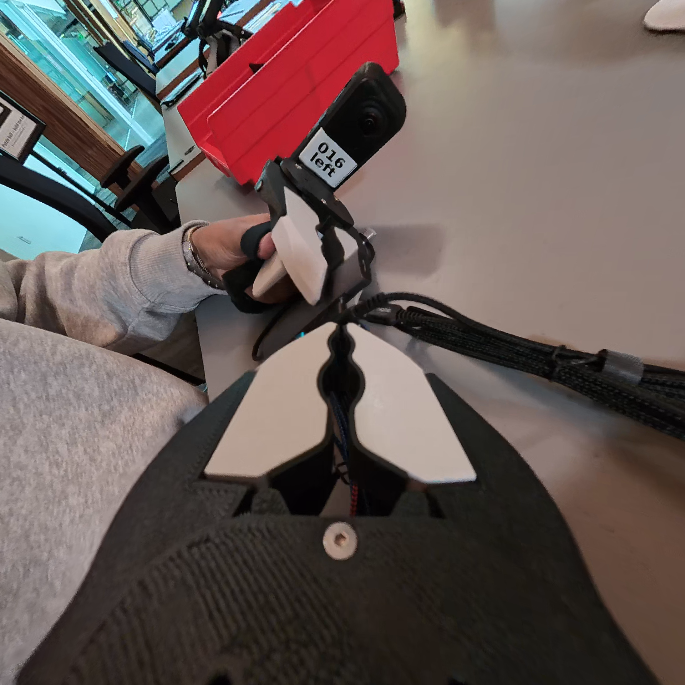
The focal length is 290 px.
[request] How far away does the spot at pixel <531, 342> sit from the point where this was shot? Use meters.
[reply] 0.139 meters
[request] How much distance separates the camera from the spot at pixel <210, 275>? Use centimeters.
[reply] 26.2 centimeters
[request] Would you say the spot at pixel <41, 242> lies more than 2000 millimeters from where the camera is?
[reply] yes
